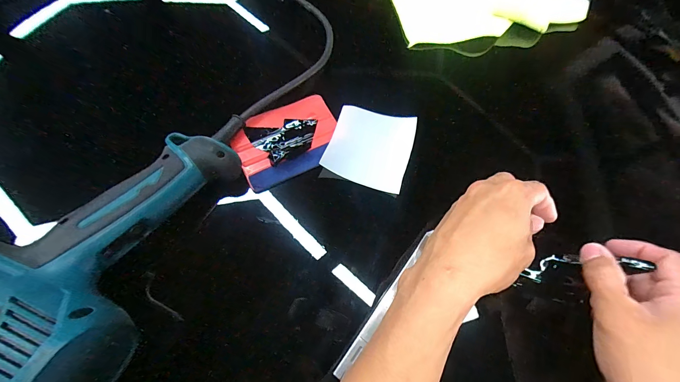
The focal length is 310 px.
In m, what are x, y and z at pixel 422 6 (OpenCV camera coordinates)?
(0.108, -0.240, 0.399)

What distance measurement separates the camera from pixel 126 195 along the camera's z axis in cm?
20.8

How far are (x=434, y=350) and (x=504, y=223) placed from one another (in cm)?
9.1

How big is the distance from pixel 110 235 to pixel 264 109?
0.16m

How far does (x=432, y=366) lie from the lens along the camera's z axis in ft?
0.57

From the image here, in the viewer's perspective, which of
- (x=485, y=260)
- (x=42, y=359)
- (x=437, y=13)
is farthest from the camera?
(x=437, y=13)

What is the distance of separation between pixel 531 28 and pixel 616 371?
1.327ft

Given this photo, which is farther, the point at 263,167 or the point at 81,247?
the point at 263,167

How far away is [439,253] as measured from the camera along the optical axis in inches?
7.88

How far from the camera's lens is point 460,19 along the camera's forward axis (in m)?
0.40

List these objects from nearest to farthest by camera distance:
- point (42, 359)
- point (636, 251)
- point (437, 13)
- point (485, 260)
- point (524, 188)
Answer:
point (42, 359), point (485, 260), point (524, 188), point (636, 251), point (437, 13)

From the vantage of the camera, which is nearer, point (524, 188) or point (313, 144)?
point (524, 188)

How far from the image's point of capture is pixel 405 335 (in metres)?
0.18

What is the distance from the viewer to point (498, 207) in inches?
8.17

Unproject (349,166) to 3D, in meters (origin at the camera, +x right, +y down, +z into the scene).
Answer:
(0.009, -0.023, 0.278)

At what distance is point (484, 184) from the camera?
22.9cm

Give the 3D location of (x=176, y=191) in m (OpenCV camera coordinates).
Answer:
(-0.124, 0.000, 0.232)

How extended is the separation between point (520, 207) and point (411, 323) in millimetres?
106

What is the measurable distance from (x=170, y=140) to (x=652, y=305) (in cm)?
36.6

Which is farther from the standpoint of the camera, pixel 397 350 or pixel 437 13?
pixel 437 13

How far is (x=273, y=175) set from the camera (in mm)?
270

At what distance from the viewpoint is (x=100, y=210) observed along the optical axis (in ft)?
0.66
